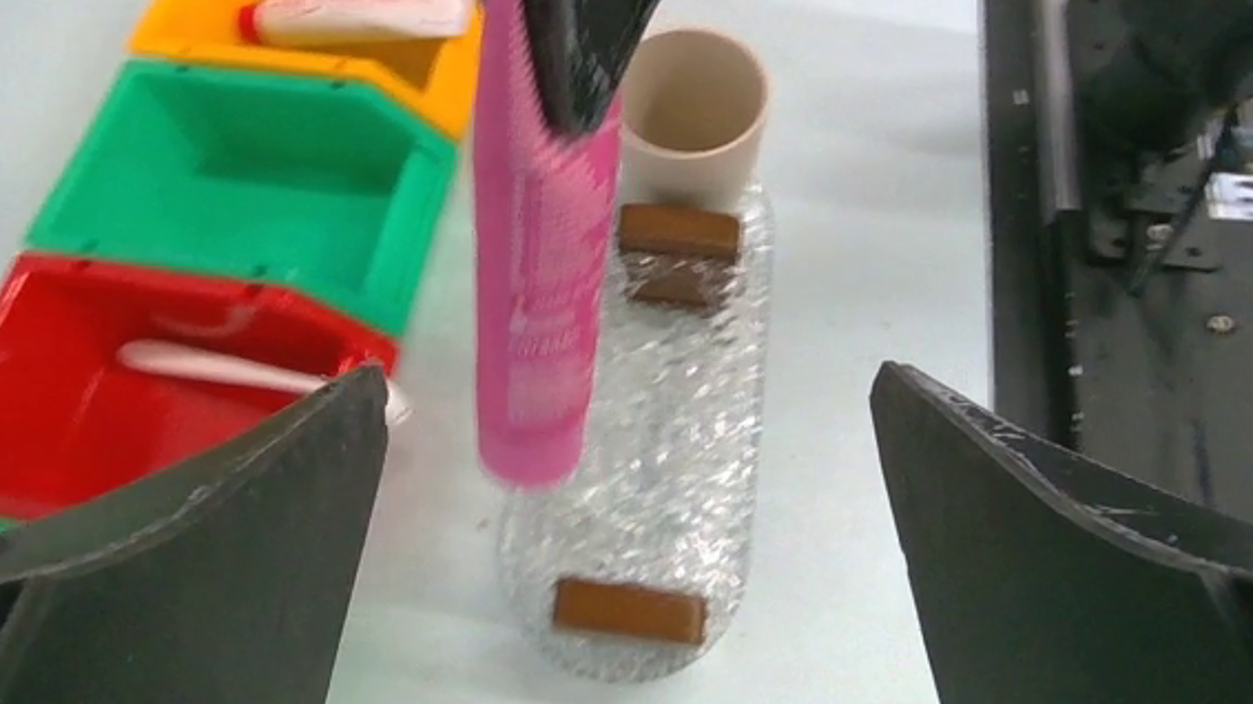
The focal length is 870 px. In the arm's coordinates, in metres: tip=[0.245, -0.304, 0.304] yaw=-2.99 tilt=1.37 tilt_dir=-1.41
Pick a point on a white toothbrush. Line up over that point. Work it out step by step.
White toothbrush: pixel (151, 355)
Spot straight below the gripper: (666, 602)
Error right in the picture ≈ -0.268 m
Error up in the picture ≈ 0.121 m
Picture right, in the arm's axes = (cos(yaw), sin(yaw)) = (cos(-2.99), sin(-2.99)) = (-0.989, -0.151)
Picture up, in the arm's axes = (-sin(yaw), cos(yaw)) = (0.151, -0.989)
Move = error right * picture right + error up * picture up = -0.268 * (-0.989, -0.151) + 0.121 * (0.151, -0.989) = (0.283, -0.079) m
Goal = tip + move = (0.245, -0.304) + (0.283, -0.079) = (0.528, -0.383) m
Length of the move = sqrt(0.283^2 + (-0.079)^2) = 0.294 m
Already lined up (within 0.02 m)? 0.294 >= 0.02, so no
